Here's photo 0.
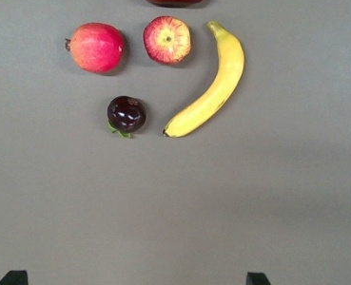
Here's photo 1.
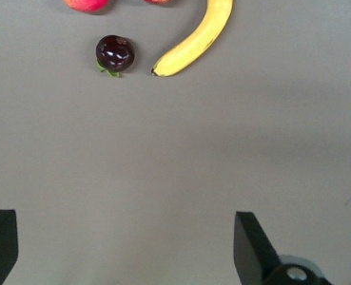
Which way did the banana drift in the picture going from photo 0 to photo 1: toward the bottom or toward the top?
Toward the top.

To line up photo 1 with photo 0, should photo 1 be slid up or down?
Down.

